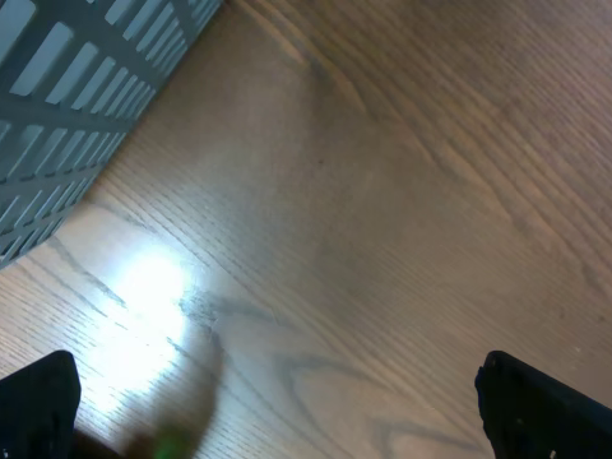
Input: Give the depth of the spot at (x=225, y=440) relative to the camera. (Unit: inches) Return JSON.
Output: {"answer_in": 14.7}
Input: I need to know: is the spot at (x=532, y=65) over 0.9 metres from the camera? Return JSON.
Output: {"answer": false}
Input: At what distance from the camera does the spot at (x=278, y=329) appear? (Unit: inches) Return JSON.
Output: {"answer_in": 14.3}
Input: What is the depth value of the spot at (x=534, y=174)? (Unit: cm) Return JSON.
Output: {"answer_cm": 36.9}
